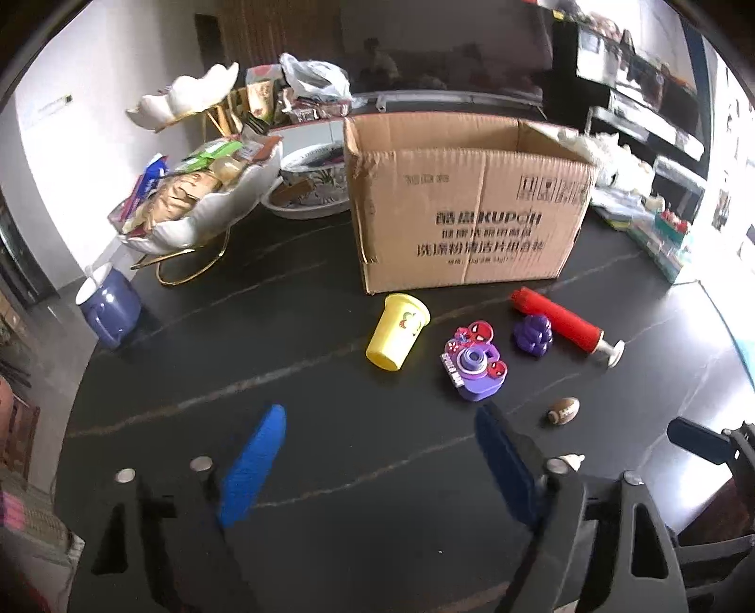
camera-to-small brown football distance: 19.0 centimeters
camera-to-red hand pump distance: 24.3 centimeters
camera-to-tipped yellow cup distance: 23.0 centimeters
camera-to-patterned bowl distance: 38.2 centimeters
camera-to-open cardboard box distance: 22.1 centimeters
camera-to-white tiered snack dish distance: 26.4 centimeters
